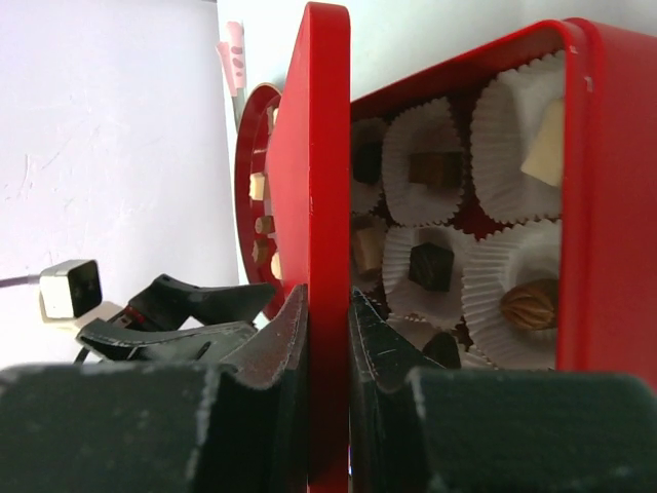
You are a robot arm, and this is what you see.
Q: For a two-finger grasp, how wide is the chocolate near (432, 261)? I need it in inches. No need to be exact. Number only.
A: 1
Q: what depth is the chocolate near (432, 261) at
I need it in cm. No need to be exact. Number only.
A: 25
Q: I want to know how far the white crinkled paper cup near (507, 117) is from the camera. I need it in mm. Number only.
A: 190
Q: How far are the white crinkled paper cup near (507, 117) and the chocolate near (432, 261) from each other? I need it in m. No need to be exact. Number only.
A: 0.10
